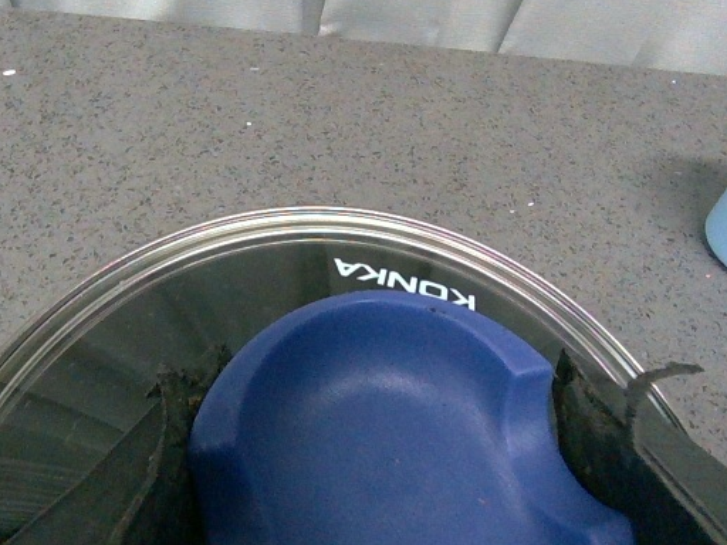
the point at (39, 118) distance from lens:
0.285 m
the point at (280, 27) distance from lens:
0.362 m
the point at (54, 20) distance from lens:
0.336 m
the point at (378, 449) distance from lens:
0.082 m
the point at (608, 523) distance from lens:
0.076 m
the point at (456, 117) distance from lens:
0.340 m
